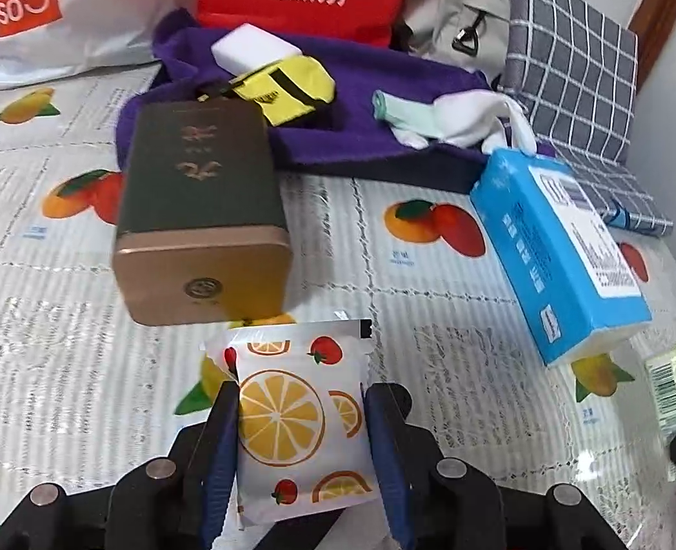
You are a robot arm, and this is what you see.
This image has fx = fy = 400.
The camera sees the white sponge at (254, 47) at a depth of 32.4 cm.
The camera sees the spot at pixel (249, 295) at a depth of 19.0 cm.
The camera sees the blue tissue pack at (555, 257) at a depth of 22.6 cm.
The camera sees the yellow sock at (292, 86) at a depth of 30.1 cm.
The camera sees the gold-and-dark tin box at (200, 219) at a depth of 16.2 cm.
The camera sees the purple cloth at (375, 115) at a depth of 33.2 cm.
